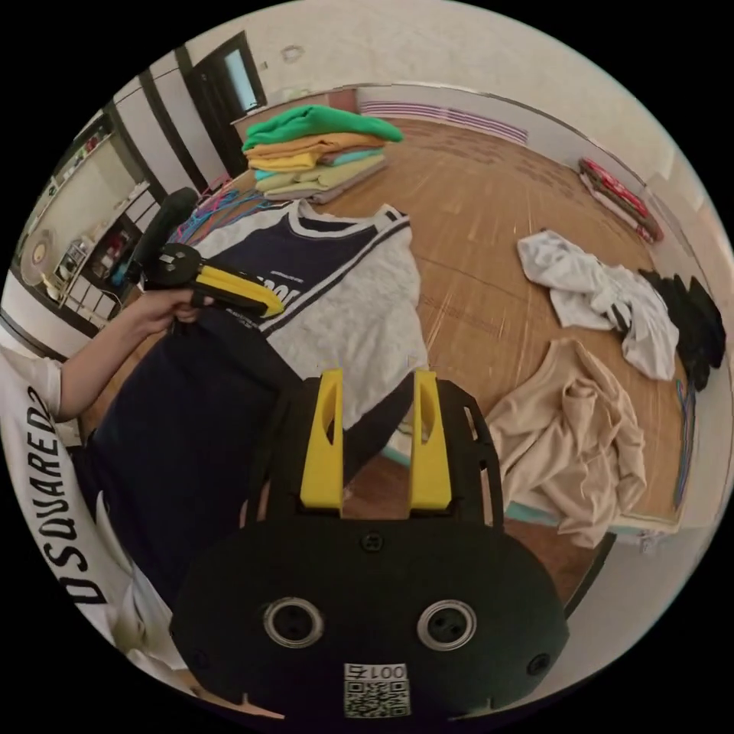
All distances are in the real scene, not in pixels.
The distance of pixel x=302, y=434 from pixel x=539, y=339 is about 36.3 centimetres.
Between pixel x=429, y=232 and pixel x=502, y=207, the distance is 28.6 centimetres.
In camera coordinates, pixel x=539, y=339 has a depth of 27.4 centimetres.
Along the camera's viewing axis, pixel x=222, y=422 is 24.0 centimetres out.
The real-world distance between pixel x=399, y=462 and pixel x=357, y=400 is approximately 9.2 centimetres.
